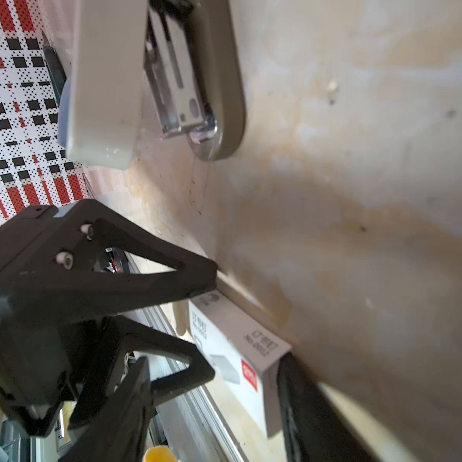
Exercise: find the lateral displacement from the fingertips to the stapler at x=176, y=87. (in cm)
left by 0.9

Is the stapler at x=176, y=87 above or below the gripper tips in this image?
above

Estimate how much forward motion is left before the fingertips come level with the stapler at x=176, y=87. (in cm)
2.2

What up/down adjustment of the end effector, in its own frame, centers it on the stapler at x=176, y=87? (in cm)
up by 8.7

